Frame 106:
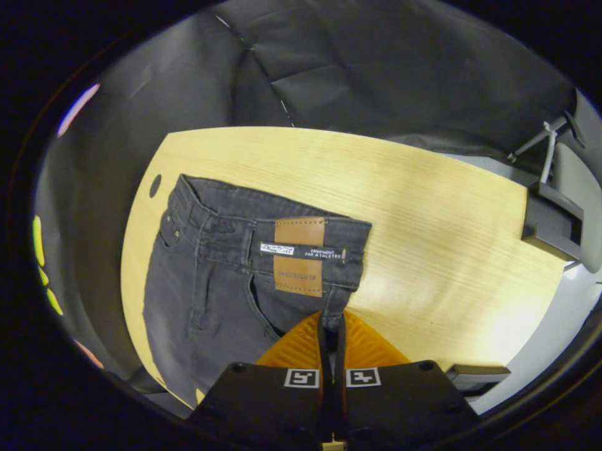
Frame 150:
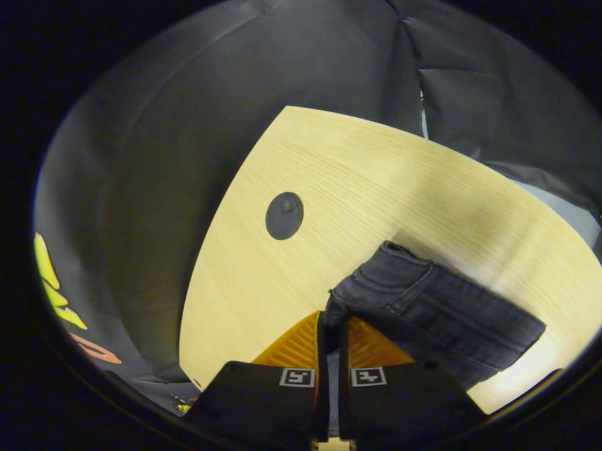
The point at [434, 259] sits 12.3cm from the camera.
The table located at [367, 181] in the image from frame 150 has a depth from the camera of 17.2cm.
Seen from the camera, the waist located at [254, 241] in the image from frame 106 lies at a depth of 17.3cm.
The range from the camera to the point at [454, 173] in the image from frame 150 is 12.3cm.
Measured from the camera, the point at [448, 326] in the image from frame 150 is 9.3cm away.
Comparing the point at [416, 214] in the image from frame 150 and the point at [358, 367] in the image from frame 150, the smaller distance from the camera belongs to the point at [358, 367] in the image from frame 150.
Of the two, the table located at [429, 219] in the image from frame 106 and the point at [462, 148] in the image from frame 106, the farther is the point at [462, 148] in the image from frame 106.
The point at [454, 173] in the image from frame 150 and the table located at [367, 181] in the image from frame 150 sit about 8.1cm from each other.
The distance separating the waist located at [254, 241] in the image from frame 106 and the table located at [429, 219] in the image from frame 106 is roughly 14.8cm.
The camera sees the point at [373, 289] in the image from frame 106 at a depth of 14.0cm.
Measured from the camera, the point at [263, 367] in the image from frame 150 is 6.6cm away.
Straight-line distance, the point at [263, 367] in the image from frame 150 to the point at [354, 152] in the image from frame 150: 20.8cm.
